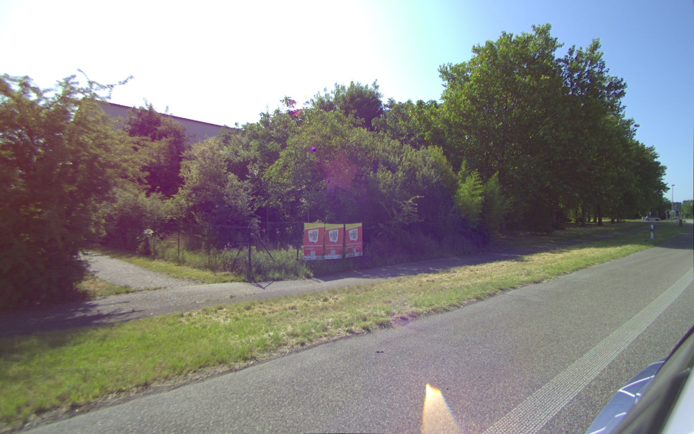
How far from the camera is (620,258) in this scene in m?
12.7

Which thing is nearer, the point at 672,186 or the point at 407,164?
the point at 407,164

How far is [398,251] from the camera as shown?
14833 mm

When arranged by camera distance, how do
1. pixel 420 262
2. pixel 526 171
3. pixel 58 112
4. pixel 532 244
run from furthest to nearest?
pixel 526 171
pixel 532 244
pixel 420 262
pixel 58 112

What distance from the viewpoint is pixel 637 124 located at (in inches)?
1924

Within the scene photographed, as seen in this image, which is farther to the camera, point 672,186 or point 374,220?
point 672,186

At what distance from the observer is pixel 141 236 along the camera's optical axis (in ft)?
54.4

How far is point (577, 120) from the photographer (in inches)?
1006

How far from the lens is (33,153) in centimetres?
766

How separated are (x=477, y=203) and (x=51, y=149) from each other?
17.5m

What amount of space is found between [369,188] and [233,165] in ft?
30.7

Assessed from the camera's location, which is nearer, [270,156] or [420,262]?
[420,262]

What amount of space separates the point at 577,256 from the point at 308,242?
9754mm

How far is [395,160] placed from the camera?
18917mm

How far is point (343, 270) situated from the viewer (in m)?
12.0

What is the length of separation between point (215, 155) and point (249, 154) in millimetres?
2450

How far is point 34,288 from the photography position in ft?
23.3

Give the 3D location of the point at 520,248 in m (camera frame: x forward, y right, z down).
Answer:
(20.53, 10.21, 1.95)

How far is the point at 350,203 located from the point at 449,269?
22.4ft

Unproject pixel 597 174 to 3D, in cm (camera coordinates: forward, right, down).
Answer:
(2412, 1715, -251)

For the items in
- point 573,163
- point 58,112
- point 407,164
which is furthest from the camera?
point 573,163

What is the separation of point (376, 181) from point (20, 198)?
1150cm

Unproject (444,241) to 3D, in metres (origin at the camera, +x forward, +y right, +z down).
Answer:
(17.38, 4.92, 1.32)
